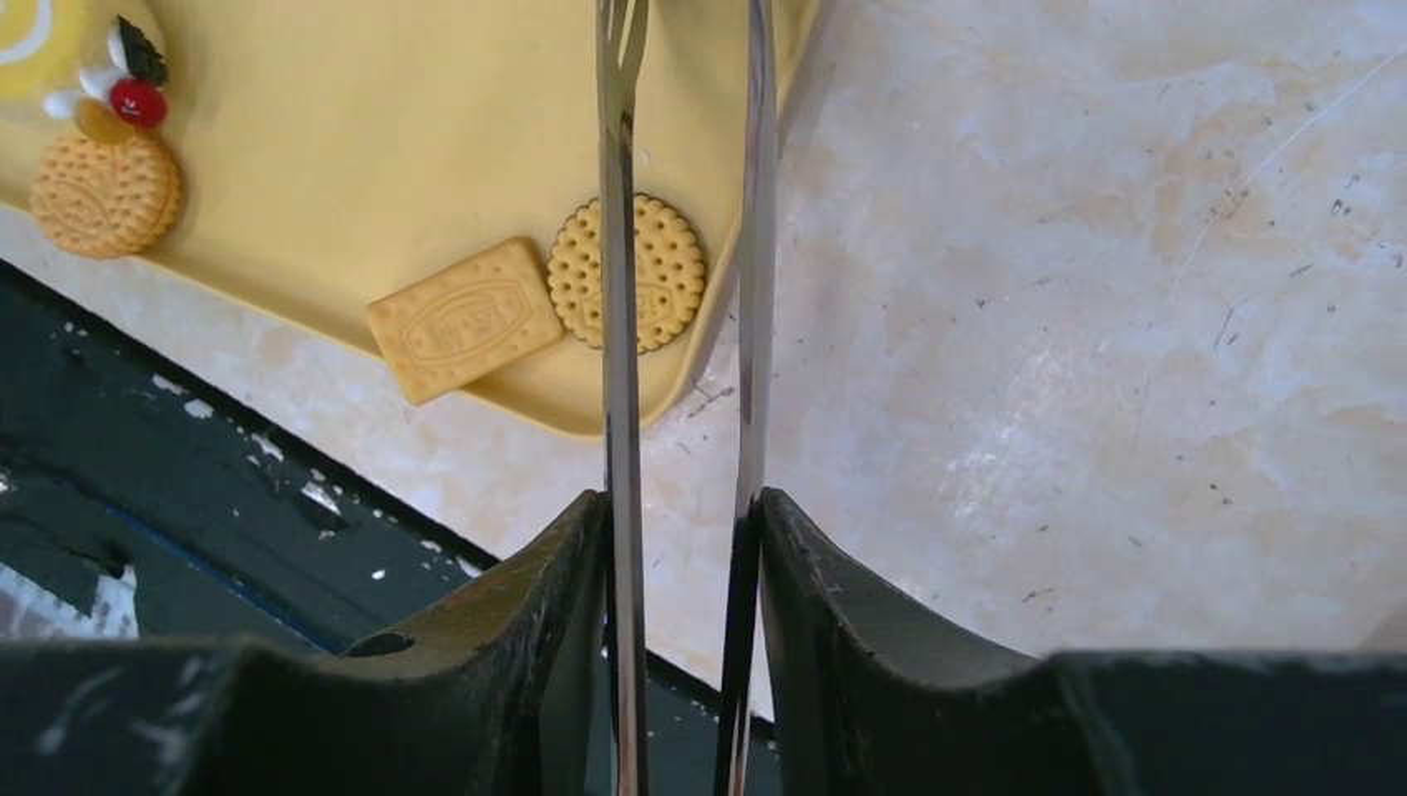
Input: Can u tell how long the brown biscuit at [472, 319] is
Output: 54 mm
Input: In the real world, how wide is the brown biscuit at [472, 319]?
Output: 34 mm
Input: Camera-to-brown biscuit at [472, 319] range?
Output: 226 mm
